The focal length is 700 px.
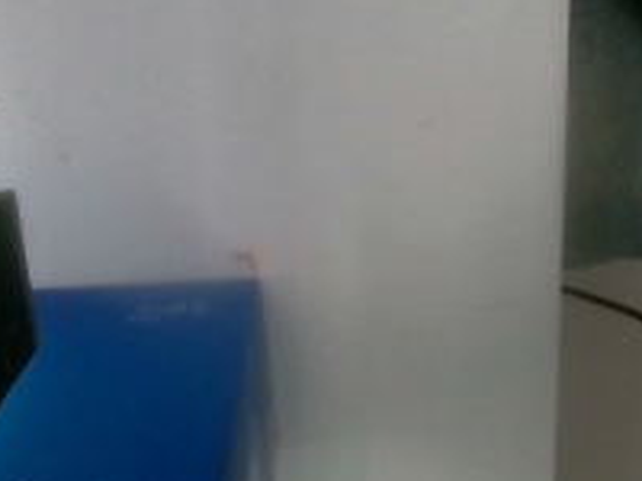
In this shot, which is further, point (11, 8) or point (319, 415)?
point (319, 415)

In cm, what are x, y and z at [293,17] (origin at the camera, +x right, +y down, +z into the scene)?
(-1.1, -9.2, 28.2)

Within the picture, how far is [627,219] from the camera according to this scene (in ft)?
1.314

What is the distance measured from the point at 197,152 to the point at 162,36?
5.1cm

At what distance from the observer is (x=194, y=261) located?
1.054 ft

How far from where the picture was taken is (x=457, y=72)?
11.47 inches

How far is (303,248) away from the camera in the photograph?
0.320m

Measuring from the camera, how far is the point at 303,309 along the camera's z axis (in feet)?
1.086

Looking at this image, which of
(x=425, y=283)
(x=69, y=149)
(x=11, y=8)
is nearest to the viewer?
(x=11, y=8)

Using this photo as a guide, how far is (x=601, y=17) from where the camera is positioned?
1.223 ft

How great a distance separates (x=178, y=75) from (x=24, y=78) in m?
0.066

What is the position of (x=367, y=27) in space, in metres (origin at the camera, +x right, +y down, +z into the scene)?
(0.019, -0.089, 0.284)

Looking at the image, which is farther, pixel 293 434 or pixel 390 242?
pixel 293 434

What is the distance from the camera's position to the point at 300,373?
34.4cm

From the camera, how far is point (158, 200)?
1.018ft

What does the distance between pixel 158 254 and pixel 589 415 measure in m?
0.976

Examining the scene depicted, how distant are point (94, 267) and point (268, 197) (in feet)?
0.289
